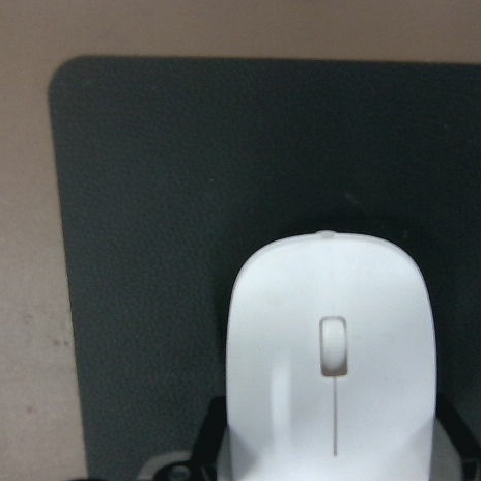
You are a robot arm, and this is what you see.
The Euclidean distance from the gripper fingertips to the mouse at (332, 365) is 0.035 meters.
